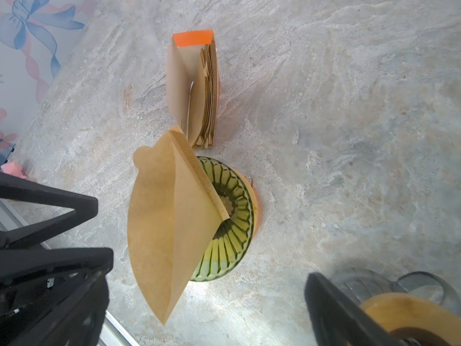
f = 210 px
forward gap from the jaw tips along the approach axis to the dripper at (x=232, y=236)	10 cm
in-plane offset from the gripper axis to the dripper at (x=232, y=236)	3 cm to the right / 7 cm down
